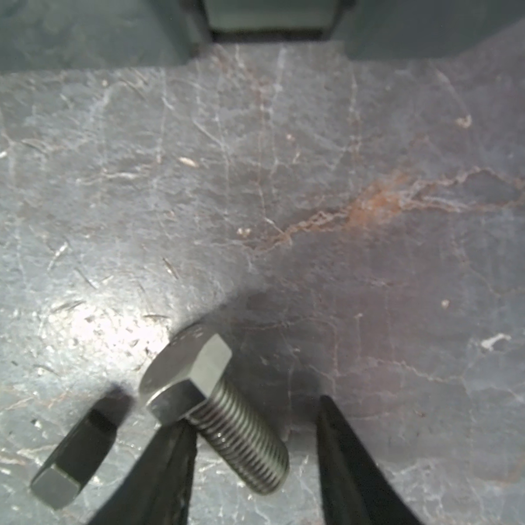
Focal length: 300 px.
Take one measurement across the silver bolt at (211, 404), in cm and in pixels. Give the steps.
Physical size ≈ 5.2 cm
Opposite edges: (163, 349), (281, 484)
Size in pixels = √((281 - 163)² + (484 - 349)²) = 179 px
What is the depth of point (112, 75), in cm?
7.9
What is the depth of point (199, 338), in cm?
8.6
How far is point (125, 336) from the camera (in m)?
0.094
